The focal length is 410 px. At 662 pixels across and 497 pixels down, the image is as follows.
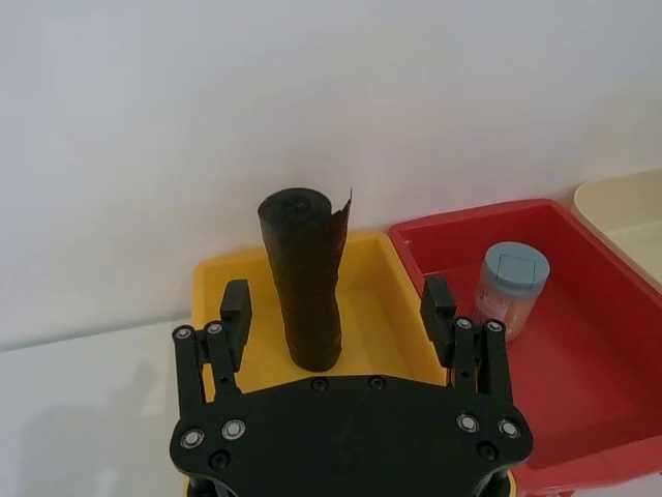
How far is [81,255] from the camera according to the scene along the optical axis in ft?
1.119

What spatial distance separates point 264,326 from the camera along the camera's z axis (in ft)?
1.306

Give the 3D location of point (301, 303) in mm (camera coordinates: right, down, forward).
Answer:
(-21, 39, 301)

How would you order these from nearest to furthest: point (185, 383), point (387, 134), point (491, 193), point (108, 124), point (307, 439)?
1. point (307, 439)
2. point (185, 383)
3. point (108, 124)
4. point (387, 134)
5. point (491, 193)

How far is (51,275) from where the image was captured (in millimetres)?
346

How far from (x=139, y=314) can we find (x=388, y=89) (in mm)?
316

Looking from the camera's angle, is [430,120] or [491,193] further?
[491,193]

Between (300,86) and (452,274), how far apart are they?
0.835 ft

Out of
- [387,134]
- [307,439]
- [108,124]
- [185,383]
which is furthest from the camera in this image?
[387,134]

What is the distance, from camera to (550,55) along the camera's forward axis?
1.117 ft

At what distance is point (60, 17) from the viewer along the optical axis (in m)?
0.235

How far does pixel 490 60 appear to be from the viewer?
1.083 ft

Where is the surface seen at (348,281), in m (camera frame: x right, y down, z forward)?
(0.019, 0.032, 0.423)

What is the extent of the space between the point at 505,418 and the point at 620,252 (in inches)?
13.40

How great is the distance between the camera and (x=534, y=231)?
44.2 centimetres

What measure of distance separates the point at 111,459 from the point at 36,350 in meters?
0.147

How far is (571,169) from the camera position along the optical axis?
17.04 inches

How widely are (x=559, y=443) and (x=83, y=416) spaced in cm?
38.7

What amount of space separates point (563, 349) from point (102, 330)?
44.9 cm

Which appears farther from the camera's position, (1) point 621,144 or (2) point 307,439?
(1) point 621,144

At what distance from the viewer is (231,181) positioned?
334 millimetres

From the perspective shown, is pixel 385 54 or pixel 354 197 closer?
pixel 385 54

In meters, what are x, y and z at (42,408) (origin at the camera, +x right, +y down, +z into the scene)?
(-0.246, 0.136, 0.346)
